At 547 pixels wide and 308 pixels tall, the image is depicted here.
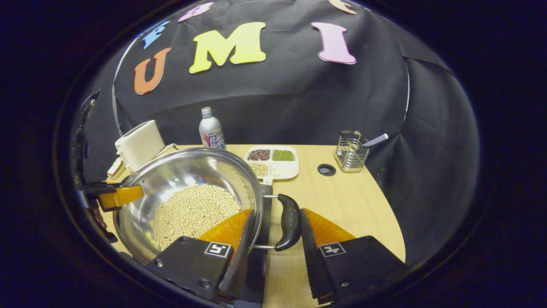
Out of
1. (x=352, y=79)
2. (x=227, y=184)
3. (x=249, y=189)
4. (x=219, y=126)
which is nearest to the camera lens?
(x=249, y=189)

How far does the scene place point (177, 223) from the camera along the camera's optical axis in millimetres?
165

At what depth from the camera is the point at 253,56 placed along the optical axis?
16.74 inches

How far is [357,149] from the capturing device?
311 millimetres

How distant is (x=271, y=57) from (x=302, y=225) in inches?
24.53

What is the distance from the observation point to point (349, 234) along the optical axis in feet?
0.26

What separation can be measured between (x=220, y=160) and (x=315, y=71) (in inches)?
20.56

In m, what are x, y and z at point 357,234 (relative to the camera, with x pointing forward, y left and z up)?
(0.192, -0.158, -0.168)

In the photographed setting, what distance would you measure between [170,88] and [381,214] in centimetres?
95.2

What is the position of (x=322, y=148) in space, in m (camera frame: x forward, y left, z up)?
(0.477, -0.171, 0.034)

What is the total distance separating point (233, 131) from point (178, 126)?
32.2 cm

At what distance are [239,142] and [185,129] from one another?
306mm

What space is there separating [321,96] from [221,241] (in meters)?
0.60

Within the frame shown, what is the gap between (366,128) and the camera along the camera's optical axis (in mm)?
551

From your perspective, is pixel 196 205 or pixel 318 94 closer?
pixel 196 205

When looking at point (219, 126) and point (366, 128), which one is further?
point (366, 128)

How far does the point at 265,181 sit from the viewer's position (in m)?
0.33

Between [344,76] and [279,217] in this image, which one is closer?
[279,217]

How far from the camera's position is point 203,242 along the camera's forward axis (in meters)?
0.07

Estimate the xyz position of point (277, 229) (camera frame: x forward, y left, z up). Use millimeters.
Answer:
(218, -5, -148)

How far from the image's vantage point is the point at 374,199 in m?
0.26

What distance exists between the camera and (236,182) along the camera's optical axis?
0.22m

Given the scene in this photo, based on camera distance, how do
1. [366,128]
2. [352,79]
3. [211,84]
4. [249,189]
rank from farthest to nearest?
[366,128]
[211,84]
[352,79]
[249,189]
